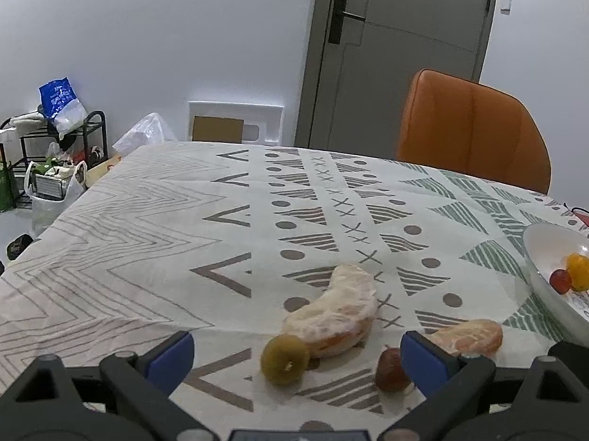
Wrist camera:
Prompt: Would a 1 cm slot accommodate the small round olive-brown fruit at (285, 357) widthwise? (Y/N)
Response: N.

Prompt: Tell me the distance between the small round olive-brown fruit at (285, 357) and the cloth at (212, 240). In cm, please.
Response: 13.6

